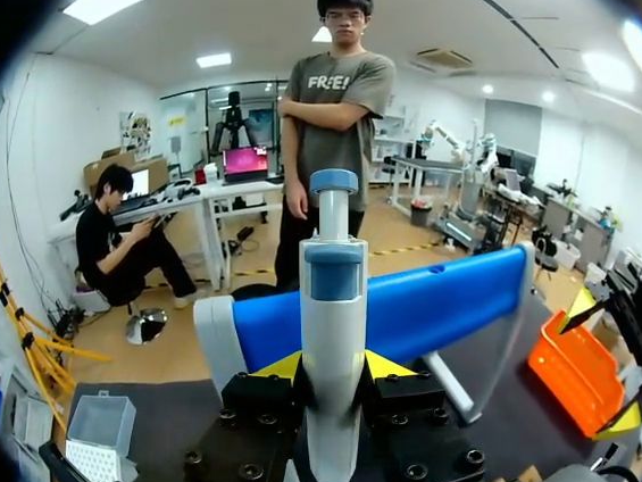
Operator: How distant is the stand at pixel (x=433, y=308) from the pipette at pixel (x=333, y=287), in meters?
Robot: 0.109
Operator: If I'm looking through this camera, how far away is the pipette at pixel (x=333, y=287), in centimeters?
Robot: 7.3
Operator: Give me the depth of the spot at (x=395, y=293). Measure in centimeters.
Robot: 13.7
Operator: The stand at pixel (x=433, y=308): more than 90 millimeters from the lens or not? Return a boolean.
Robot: True
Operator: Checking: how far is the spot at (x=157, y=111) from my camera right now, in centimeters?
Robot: 374.6
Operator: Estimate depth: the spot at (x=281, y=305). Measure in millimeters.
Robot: 123
